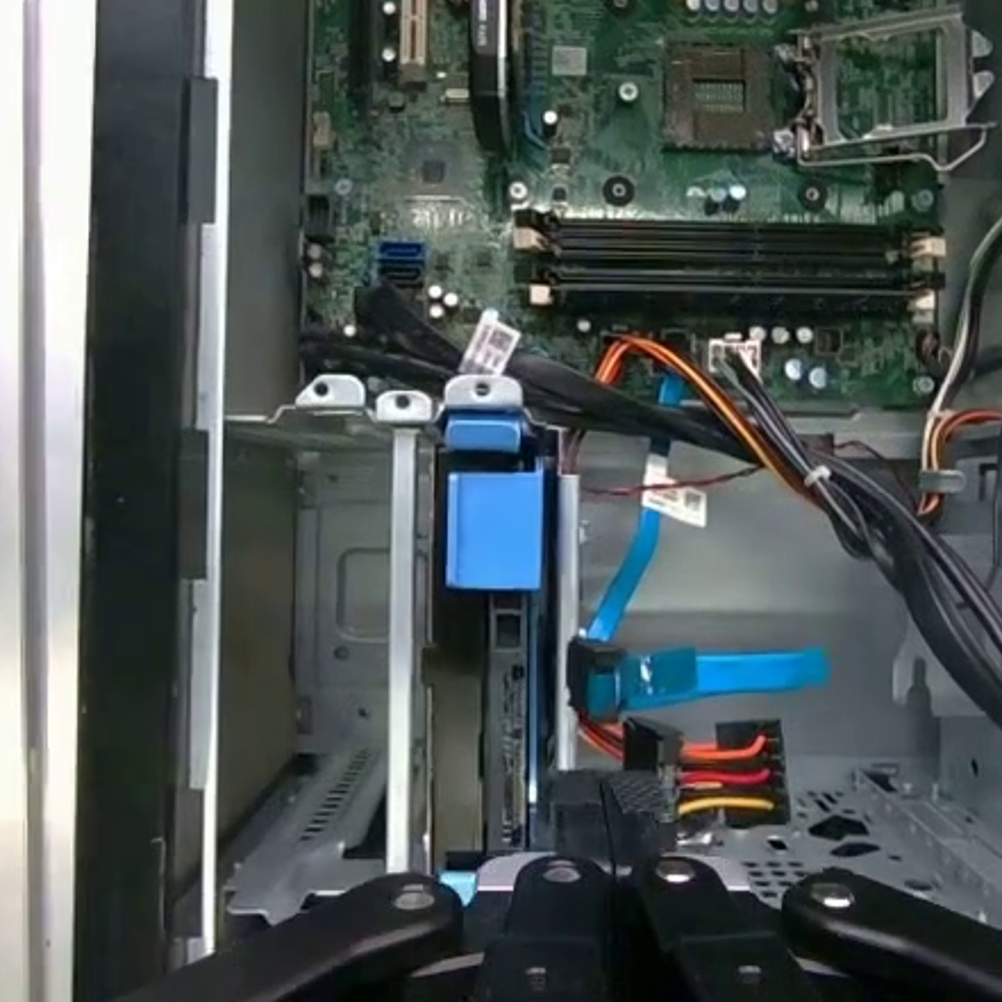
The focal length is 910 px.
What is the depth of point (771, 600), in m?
0.359
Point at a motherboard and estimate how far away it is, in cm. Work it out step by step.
Position in the image: (562, 139)
Edge pixels: (311, 152), (935, 160)
Span in pixels = sqrt((935 - 311)^2 + (160 - 152)^2) = 624 px
Real span ≈ 23.9 cm
Depth = focal length * real span / span in pixels = 910 * 23.9 / 624 = 34.9 cm
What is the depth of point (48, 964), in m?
0.355
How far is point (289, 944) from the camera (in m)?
0.098
